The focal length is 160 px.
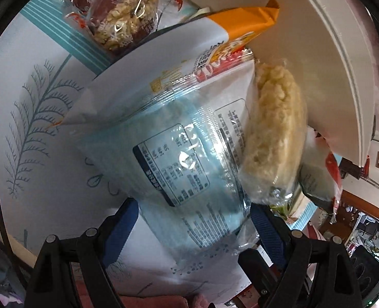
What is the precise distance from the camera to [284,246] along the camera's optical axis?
60 millimetres

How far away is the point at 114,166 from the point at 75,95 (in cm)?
5.5

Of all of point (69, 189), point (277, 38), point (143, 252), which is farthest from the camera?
point (143, 252)

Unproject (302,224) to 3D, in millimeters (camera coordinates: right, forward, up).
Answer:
(204, 215, -128)

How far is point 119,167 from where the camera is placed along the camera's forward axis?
0.311ft

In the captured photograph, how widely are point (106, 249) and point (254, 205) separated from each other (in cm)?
9.9

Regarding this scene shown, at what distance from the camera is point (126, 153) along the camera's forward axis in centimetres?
9.1

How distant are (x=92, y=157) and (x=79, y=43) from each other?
0.081 m

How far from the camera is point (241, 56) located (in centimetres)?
9.1

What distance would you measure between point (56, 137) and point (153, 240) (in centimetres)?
11.2

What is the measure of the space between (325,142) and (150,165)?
0.144m

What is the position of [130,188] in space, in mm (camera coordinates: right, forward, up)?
(-41, 102, -24)

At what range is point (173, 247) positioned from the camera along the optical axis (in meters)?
0.128

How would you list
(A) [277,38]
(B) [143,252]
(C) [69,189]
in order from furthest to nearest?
(B) [143,252] > (C) [69,189] > (A) [277,38]

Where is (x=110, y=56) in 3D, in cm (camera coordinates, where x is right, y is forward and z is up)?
(-4.9, 7.6, 6.0)

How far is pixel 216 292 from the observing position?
19.1 centimetres

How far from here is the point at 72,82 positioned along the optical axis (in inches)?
2.95

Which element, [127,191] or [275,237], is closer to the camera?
[275,237]

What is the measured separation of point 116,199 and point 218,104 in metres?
0.095

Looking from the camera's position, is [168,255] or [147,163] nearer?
[147,163]

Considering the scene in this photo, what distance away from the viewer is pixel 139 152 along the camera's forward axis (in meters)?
0.091

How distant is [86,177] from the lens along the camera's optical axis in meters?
0.093
